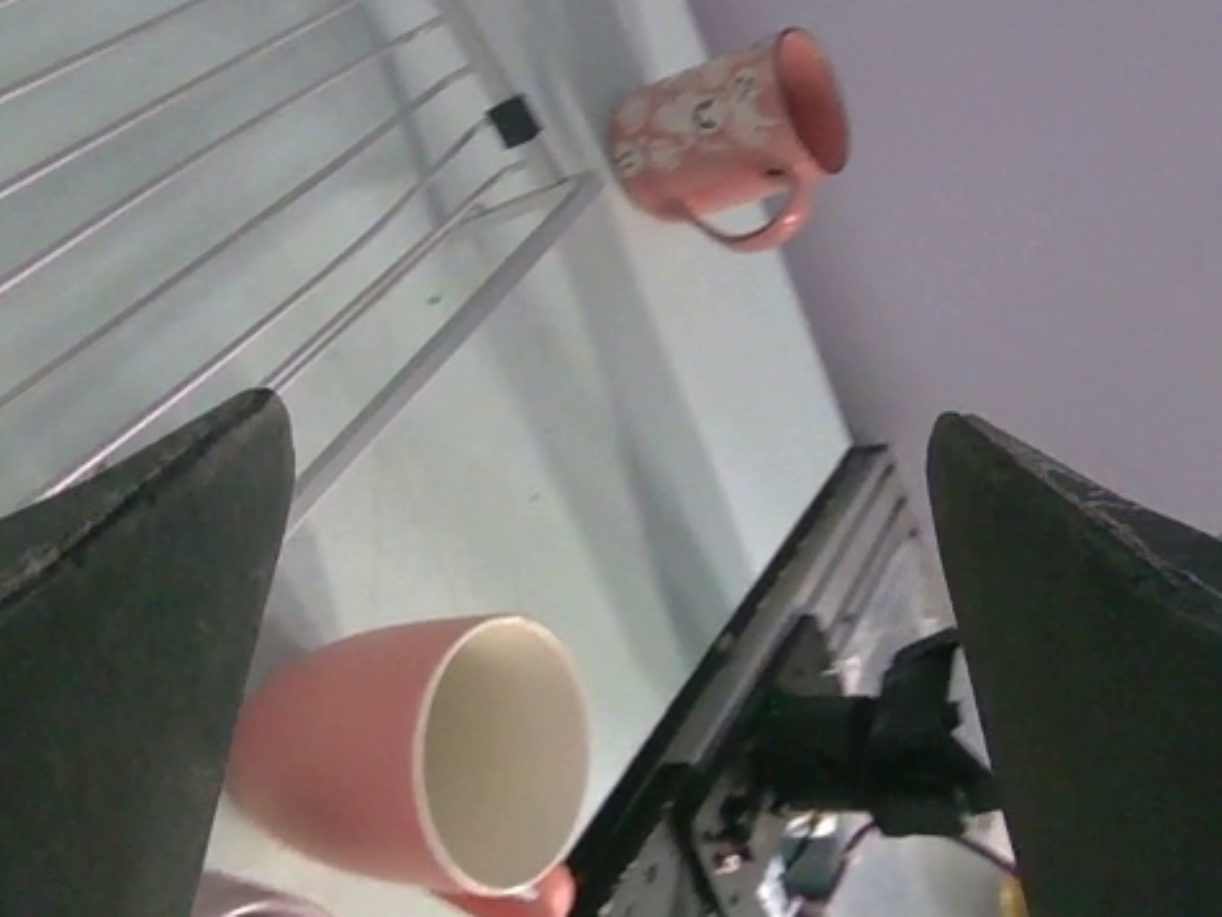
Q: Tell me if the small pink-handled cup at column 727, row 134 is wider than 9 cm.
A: yes
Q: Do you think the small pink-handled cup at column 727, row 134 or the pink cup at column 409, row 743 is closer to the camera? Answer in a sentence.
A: The pink cup is closer.
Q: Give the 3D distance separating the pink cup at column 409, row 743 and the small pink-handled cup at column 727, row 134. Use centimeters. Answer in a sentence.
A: My estimate is 39.1 cm.
